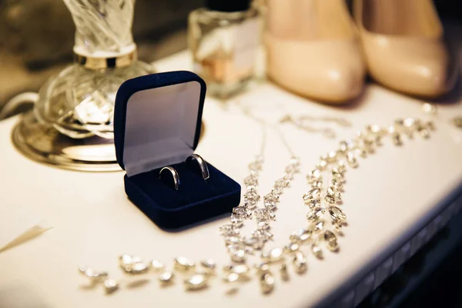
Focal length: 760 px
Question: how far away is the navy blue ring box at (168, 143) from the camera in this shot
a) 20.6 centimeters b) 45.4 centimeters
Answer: b

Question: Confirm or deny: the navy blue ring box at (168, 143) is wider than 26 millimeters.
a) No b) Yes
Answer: b

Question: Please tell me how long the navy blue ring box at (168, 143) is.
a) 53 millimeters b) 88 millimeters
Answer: b

